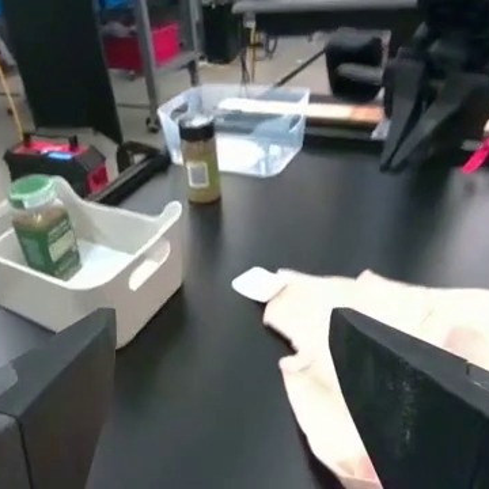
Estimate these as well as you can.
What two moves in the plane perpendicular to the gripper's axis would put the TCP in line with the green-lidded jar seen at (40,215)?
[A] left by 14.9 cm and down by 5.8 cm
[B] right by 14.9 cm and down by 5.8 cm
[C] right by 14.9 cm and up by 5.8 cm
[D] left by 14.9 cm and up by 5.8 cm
A
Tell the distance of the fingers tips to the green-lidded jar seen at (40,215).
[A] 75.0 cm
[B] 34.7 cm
B
